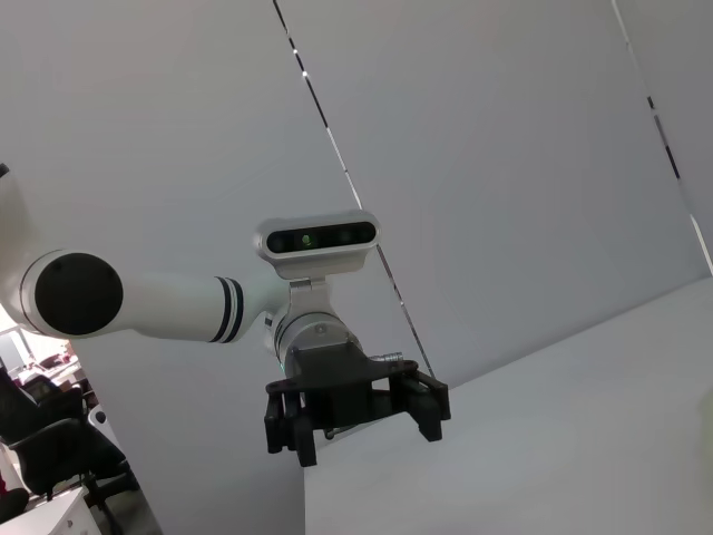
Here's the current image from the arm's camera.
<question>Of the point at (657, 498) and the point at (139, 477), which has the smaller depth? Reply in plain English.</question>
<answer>Of the point at (657, 498) and the point at (139, 477), the lower depth value goes to the point at (657, 498).</answer>
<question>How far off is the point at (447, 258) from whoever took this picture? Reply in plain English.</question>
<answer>In this image, the depth of the point at (447, 258) is roughly 918 mm.</answer>
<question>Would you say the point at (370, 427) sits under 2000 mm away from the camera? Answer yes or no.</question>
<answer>yes</answer>
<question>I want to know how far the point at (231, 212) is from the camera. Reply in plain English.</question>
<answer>The point at (231, 212) lies at roughly 879 mm from the camera.</answer>
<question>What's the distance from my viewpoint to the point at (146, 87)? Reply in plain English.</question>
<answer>The point at (146, 87) lies at roughly 856 mm from the camera.</answer>
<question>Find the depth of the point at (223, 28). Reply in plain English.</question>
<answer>The range from the camera to the point at (223, 28) is 857 mm.</answer>
